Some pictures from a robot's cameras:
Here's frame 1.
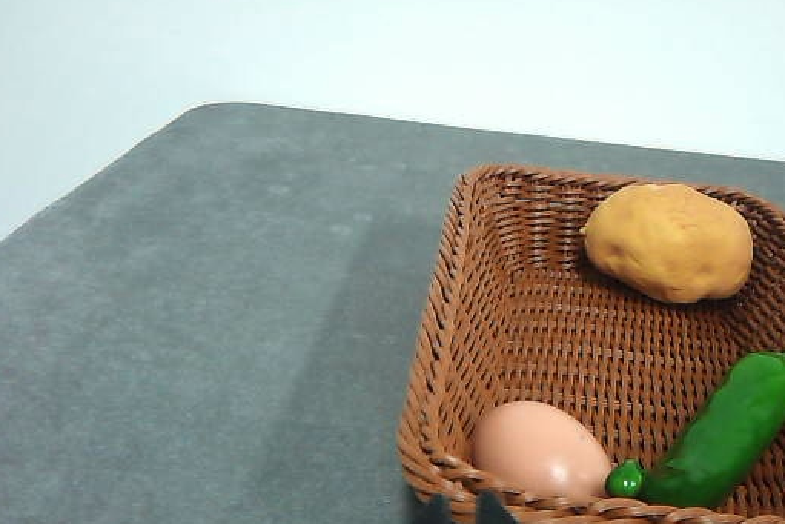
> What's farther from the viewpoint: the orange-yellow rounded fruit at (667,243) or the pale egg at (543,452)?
orange-yellow rounded fruit
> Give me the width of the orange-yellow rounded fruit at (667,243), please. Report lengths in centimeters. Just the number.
6.5
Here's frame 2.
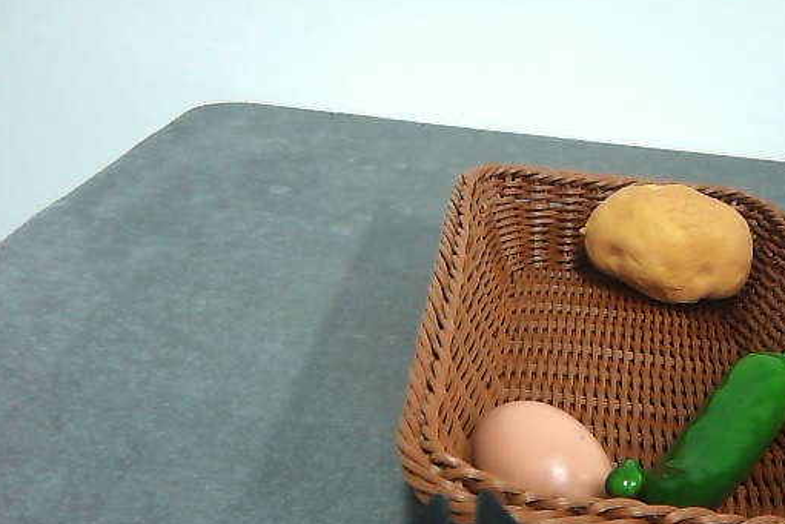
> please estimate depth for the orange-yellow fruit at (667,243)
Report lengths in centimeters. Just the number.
37.1
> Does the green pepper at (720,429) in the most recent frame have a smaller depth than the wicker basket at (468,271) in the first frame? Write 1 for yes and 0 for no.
1
